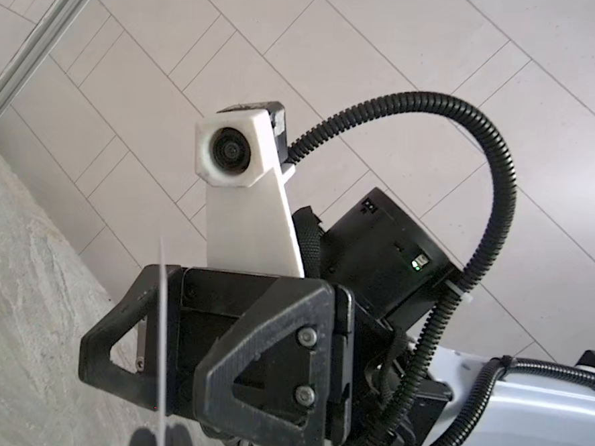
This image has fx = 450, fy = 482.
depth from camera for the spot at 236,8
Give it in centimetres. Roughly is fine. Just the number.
72
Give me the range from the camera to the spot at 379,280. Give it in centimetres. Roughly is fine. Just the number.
27
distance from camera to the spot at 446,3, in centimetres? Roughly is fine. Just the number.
73
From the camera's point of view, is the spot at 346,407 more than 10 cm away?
Yes.
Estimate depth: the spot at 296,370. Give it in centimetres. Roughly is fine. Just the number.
20
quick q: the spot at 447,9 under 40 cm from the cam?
No.
